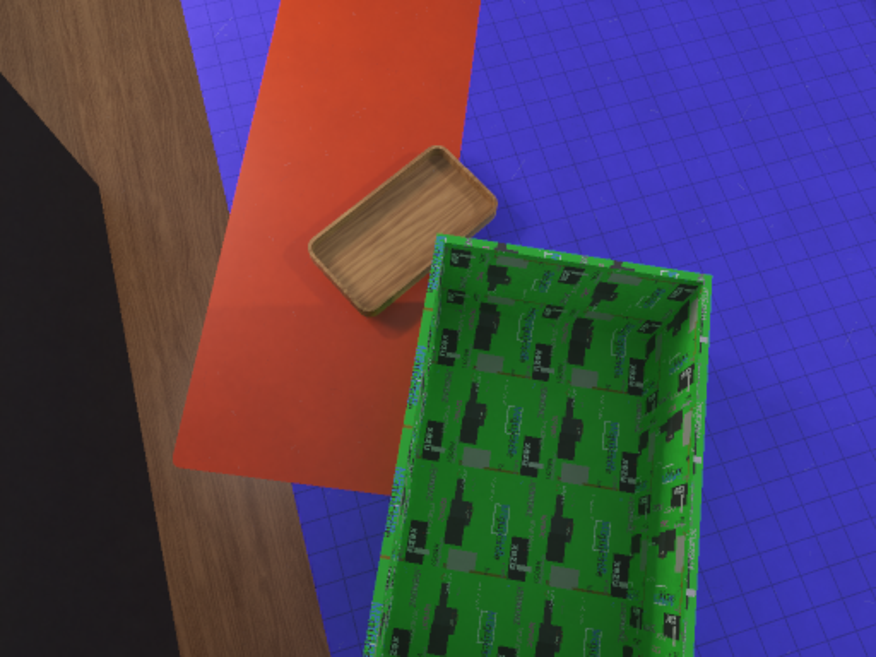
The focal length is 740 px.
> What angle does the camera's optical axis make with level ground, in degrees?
72
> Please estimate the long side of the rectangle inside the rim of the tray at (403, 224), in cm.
15.9
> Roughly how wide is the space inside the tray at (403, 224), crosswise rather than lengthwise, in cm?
8.4
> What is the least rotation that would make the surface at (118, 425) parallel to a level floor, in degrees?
90
